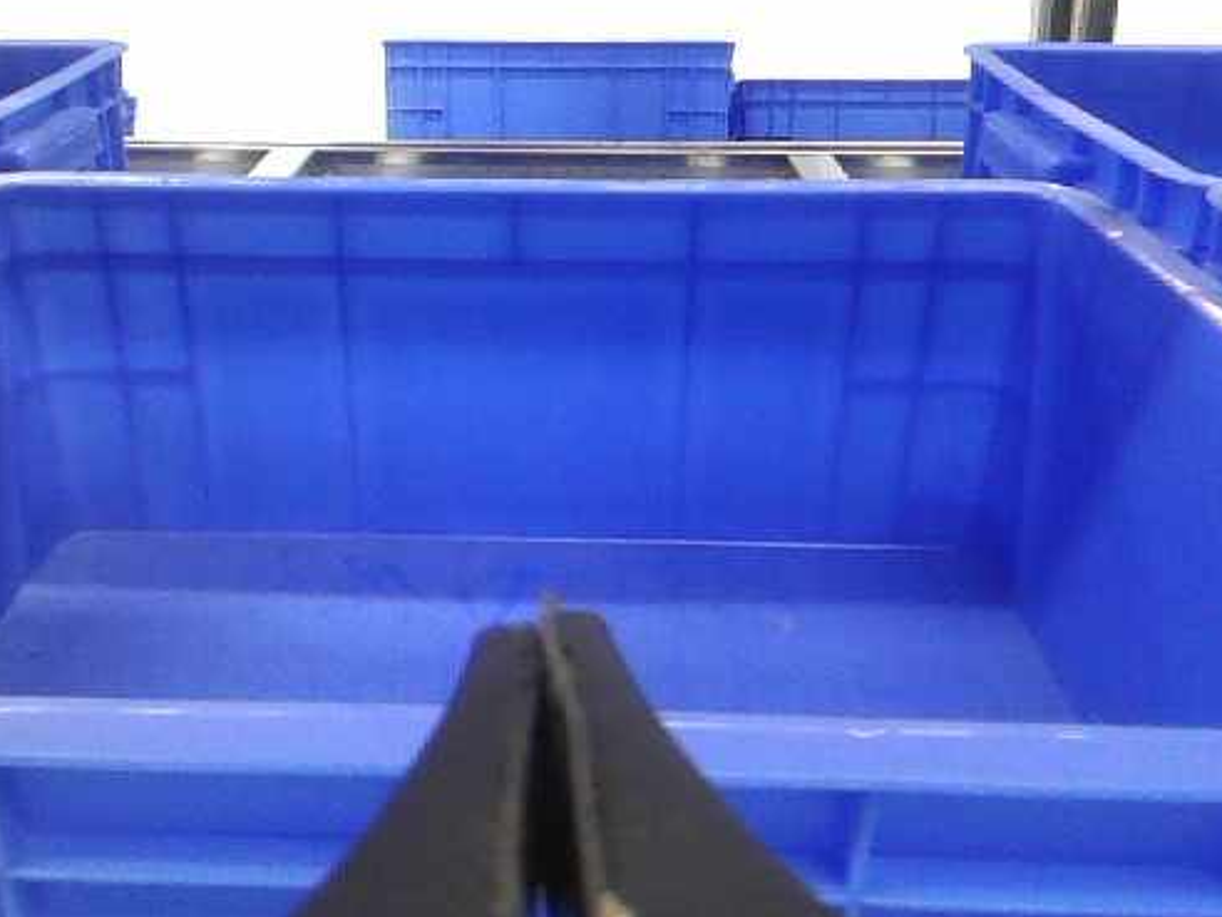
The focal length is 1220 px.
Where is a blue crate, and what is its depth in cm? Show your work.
Pixel: (453, 88)
Opposite edges: (388, 90), (728, 90)
Size in pixels = 728 - 388 = 340 px
Physical size ~ 42.1 cm
Distance from the camera = focal length * physical size / size in pixels = 1220 * 42.1 / 340 = 151.1 cm
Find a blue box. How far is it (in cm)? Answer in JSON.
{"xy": [132, 535], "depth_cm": 53.5}
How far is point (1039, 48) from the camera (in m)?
0.77
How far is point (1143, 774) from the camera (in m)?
0.18
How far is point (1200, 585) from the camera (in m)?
0.35
